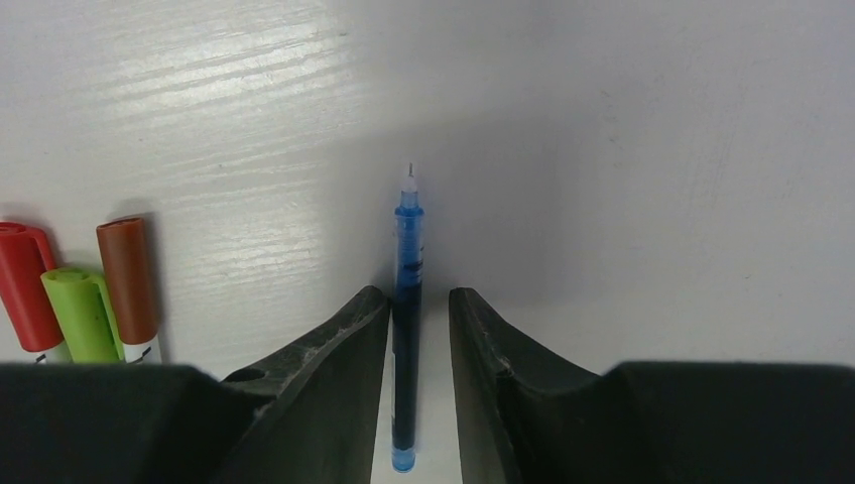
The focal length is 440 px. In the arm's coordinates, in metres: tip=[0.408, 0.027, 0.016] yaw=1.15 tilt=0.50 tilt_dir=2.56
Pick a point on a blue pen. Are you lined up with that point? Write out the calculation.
Blue pen: at (407, 212)
Spot straight below the gripper: (416, 293)
Error right in the picture ≈ -0.003 m
Error up in the picture ≈ 0.031 m
Picture right, in the arm's axes = (cos(yaw), sin(yaw)) = (cos(1.15), sin(1.15)) = (0.408, 0.913)
Picture up, in the arm's axes = (-sin(yaw), cos(yaw)) = (-0.913, 0.408)
Move = error right * picture right + error up * picture up = -0.003 * (0.408, 0.913) + 0.031 * (-0.913, 0.408) = (-0.030, 0.010) m
New position = tip + move = (0.408, 0.027) + (-0.030, 0.010) = (0.378, 0.037) m
Distance to move = sqrt((-0.030)^2 + 0.010^2) = 0.032 m
Lined up (within 0.02 m)? 0.032 >= 0.02, so no
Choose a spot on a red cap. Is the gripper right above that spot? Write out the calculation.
Red cap: at (25, 249)
Spot straight below the gripper: (416, 293)
Error right in the picture ≈ -0.115 m
Error up in the picture ≈ 0.023 m
Picture right, in the arm's axes = (cos(yaw), sin(yaw)) = (cos(1.15), sin(1.15)) = (0.408, 0.913)
Picture up, in the arm's axes = (-sin(yaw), cos(yaw)) = (-0.913, 0.408)
Move = error right * picture right + error up * picture up = -0.115 * (0.408, 0.913) + 0.023 * (-0.913, 0.408) = (-0.068, -0.096) m
New position = tip + move = (0.408, 0.027) + (-0.068, -0.096) = (0.340, -0.069) m
Distance to move = sqrt((-0.068)^2 + (-0.096)^2) = 0.118 m
Lined up (within 0.02 m)? 0.118 >= 0.02, so no
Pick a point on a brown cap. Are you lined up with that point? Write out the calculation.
Brown cap: at (123, 247)
Spot straight below the gripper: (416, 293)
Error right in the picture ≈ -0.087 m
Error up in the picture ≈ 0.023 m
Picture right, in the arm's axes = (cos(yaw), sin(yaw)) = (cos(1.15), sin(1.15)) = (0.408, 0.913)
Picture up, in the arm's axes = (-sin(yaw), cos(yaw)) = (-0.913, 0.408)
Move = error right * picture right + error up * picture up = -0.087 * (0.408, 0.913) + 0.023 * (-0.913, 0.408) = (-0.056, -0.070) m
New position = tip + move = (0.408, 0.027) + (-0.056, -0.070) = (0.352, -0.043) m
Distance to move = sqrt((-0.056)^2 + (-0.070)^2) = 0.090 m
Lined up (within 0.02 m)? 0.090 >= 0.02, so no
